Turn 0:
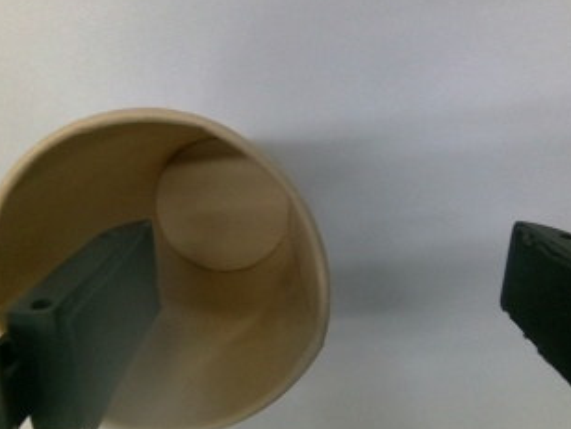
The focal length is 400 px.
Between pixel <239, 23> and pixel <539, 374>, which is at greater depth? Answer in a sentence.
Of pixel <239, 23> and pixel <539, 374>, the one with the larger depth is pixel <539, 374>.
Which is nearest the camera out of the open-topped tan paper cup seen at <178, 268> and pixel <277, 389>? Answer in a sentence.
Between pixel <277, 389> and the open-topped tan paper cup seen at <178, 268>, the nearer to the camera turns out to be pixel <277, 389>.
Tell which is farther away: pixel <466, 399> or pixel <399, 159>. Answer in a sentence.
Out of pixel <466, 399> and pixel <399, 159>, the one further from the camera is pixel <466, 399>.
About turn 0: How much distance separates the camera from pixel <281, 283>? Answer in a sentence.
The range from the camera to pixel <281, 283> is 137 mm.
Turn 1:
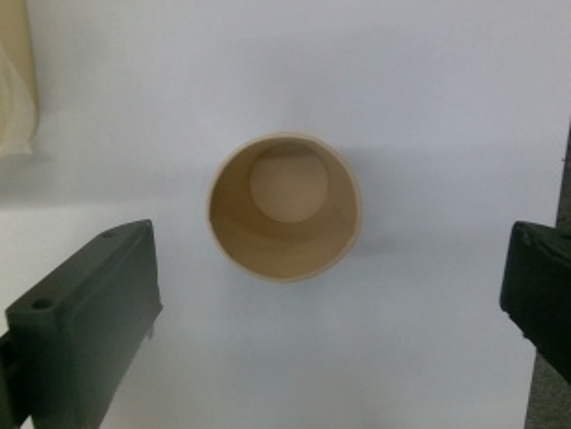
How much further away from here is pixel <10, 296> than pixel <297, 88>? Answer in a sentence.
Taking pixel <297, 88> as the reference, pixel <10, 296> is farther away by 44 mm.
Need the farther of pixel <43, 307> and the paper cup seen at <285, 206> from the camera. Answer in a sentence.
Of pixel <43, 307> and the paper cup seen at <285, 206>, the more distant from the viewpoint is the paper cup seen at <285, 206>.
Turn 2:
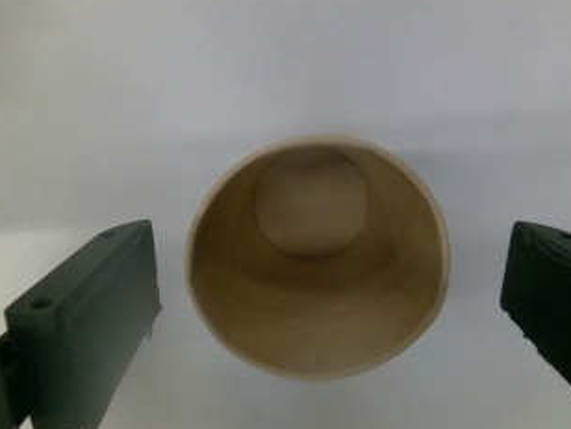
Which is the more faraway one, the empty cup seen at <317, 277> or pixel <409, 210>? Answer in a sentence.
In terms of distance to the camera, between the empty cup seen at <317, 277> and pixel <409, 210> the larger belongs to the empty cup seen at <317, 277>.
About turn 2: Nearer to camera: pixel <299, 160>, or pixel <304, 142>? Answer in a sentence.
Pixel <299, 160> and pixel <304, 142> differ in depth, and the closer of them is pixel <304, 142>.
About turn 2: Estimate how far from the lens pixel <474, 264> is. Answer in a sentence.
The range from the camera to pixel <474, 264> is 196 mm.
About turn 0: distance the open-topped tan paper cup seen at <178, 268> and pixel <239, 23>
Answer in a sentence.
The open-topped tan paper cup seen at <178, 268> and pixel <239, 23> sit about 93 mm from each other.
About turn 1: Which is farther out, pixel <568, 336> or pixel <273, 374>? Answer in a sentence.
Looking at pixel <568, 336> and pixel <273, 374>, the one further back is pixel <273, 374>.
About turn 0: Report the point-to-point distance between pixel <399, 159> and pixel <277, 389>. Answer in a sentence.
distance from pixel <399, 159> to pixel <277, 389> is roughly 102 mm
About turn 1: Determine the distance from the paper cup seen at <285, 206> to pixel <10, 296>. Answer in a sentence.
The distance separating the paper cup seen at <285, 206> and pixel <10, 296> is roughly 216 mm.
